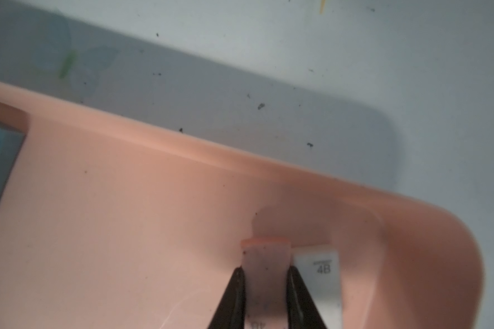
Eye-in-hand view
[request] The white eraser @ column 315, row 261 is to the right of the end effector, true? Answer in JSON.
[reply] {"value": true}
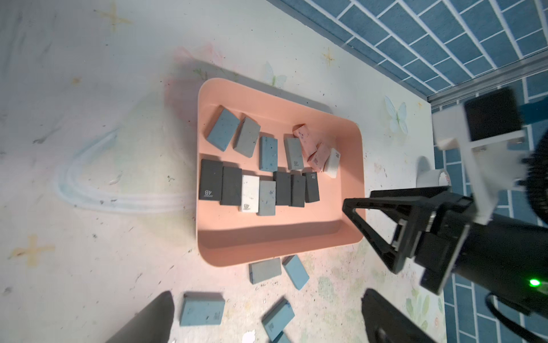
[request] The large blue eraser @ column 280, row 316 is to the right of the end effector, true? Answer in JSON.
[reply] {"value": true}
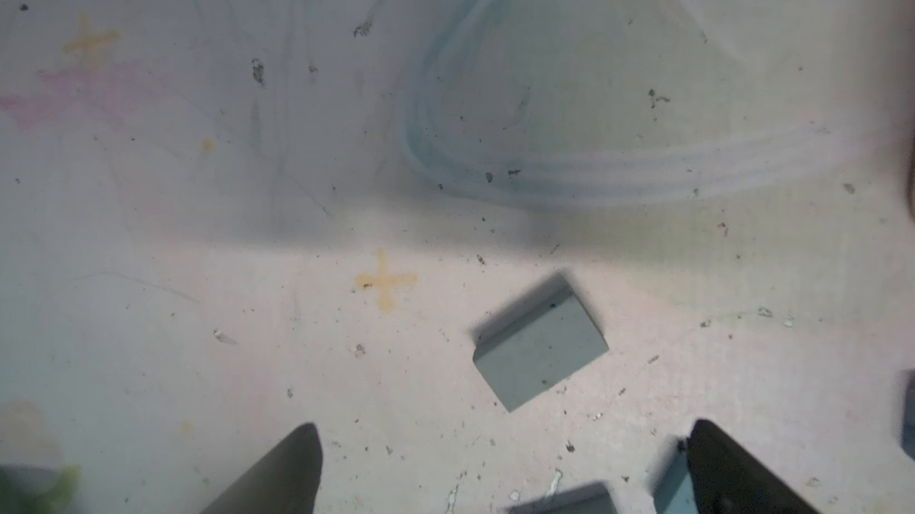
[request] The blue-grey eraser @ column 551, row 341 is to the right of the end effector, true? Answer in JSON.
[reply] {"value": true}
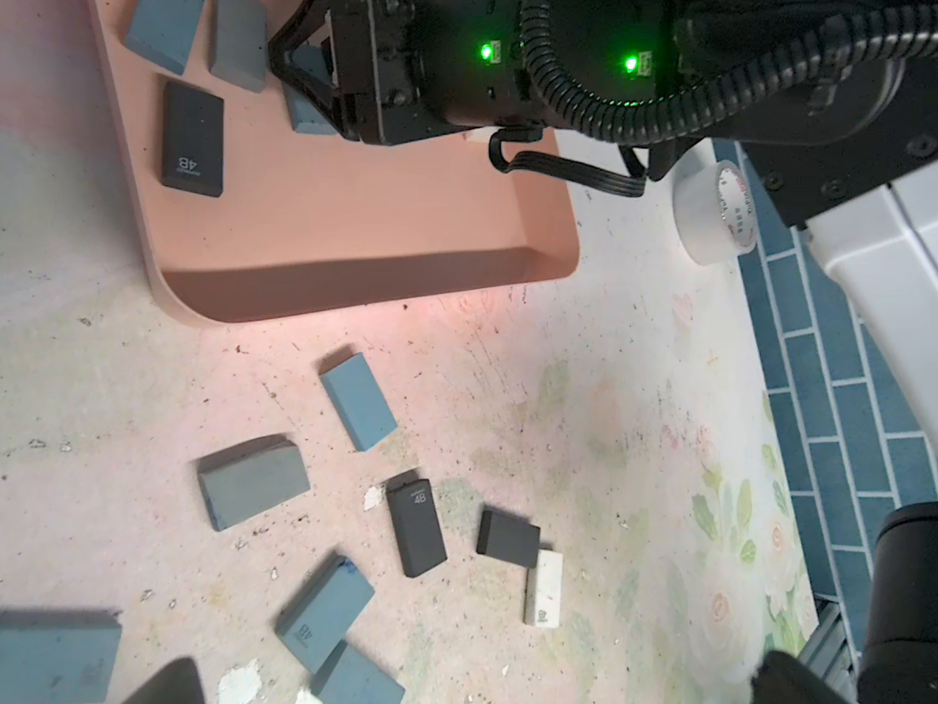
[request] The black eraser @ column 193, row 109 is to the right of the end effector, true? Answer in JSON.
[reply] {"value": false}
